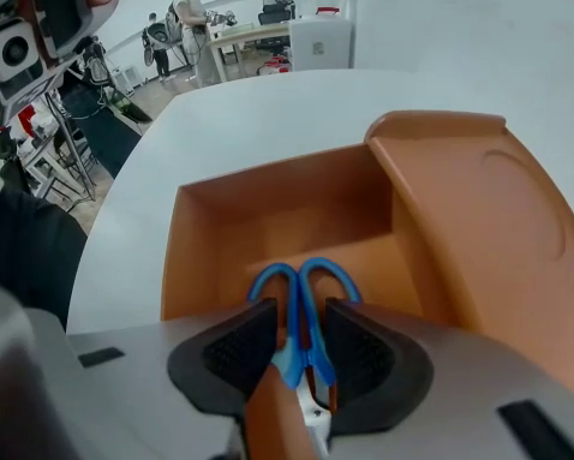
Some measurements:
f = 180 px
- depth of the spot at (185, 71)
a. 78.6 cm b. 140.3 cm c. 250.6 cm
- c.
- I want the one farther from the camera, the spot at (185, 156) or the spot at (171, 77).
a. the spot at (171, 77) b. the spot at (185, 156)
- a.
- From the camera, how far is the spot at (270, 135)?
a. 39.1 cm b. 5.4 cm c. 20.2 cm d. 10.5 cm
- c.
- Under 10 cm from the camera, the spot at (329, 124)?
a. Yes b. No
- b.
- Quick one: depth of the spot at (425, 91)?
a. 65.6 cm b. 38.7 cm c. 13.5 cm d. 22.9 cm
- d.
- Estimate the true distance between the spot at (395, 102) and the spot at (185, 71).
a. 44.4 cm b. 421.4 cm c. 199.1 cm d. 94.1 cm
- b.
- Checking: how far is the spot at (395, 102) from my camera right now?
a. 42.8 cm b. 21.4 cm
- b.
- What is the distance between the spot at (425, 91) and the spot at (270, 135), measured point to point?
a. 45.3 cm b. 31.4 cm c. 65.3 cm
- b.
